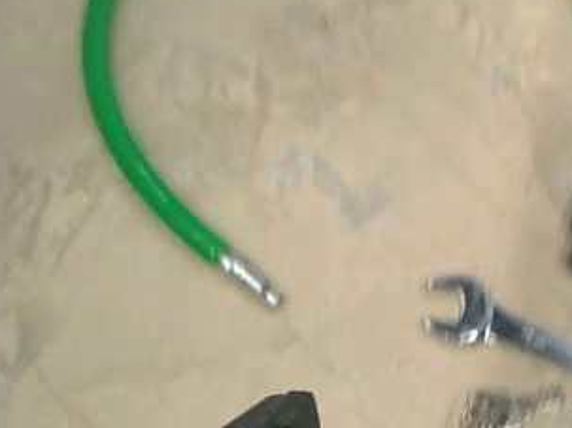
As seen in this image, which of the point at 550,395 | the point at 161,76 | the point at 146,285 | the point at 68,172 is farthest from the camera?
the point at 161,76

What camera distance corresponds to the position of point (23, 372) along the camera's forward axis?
35.5 centimetres

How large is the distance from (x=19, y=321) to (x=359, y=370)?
0.140 m

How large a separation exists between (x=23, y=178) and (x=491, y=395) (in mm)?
228

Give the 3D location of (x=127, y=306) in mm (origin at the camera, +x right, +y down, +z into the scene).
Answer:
(-65, 40, 369)

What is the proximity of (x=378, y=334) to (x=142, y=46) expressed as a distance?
188mm

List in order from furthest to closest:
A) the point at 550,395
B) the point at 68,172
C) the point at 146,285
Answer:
the point at 68,172 > the point at 146,285 > the point at 550,395

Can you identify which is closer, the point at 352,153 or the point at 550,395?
the point at 550,395

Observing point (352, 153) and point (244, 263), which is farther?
point (352, 153)

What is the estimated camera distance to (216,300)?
371 millimetres

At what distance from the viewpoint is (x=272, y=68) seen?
433 millimetres

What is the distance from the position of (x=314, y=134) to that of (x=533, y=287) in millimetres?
132

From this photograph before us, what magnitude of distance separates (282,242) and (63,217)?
0.308 ft

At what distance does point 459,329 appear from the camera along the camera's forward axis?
0.363m

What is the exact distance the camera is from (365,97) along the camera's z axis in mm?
427

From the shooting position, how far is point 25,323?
14.37 inches

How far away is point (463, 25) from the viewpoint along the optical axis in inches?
17.90

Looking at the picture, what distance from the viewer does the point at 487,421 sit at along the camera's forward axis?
344mm

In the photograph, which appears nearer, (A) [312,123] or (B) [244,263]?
(B) [244,263]

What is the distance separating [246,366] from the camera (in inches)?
14.04

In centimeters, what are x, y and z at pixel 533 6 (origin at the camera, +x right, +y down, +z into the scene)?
(14.3, -12.2, 46.5)

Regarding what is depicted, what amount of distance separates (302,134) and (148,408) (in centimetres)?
15.0

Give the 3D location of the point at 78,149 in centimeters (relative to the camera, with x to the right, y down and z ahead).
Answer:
(-9.1, -2.8, 40.7)
